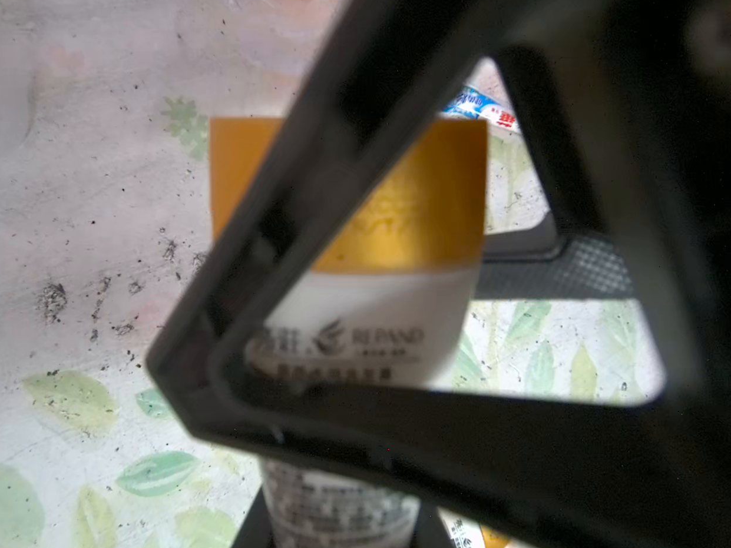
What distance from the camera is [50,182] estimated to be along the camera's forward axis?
0.187 metres

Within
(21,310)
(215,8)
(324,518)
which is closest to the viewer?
(324,518)

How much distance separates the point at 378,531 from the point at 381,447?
0.84 inches

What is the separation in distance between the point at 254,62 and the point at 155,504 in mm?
225

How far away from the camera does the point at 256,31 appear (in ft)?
0.716

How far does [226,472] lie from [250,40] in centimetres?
22.2

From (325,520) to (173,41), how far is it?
0.231 metres

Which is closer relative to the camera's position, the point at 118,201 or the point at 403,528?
the point at 403,528

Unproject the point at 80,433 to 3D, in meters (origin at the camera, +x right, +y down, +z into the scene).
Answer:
(-0.139, 0.073, 0.189)

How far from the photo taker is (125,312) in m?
0.195

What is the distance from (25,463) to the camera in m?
0.182

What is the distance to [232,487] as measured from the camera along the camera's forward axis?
0.685ft

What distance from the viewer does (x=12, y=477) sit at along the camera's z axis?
180 millimetres

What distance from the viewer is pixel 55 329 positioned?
0.610 ft

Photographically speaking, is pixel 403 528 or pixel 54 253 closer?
pixel 403 528

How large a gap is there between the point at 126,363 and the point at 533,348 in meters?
0.241

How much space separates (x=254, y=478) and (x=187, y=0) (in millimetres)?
246

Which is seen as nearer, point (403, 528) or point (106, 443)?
point (403, 528)

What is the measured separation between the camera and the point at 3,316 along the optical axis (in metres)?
0.180

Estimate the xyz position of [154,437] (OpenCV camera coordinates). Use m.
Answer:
(-0.108, 0.077, 0.198)

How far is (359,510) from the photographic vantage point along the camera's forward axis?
0.066 meters

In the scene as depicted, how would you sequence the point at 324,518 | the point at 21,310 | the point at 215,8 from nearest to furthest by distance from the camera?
the point at 324,518 < the point at 21,310 < the point at 215,8

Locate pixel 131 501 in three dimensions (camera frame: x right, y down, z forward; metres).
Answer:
(-0.116, 0.105, 0.195)
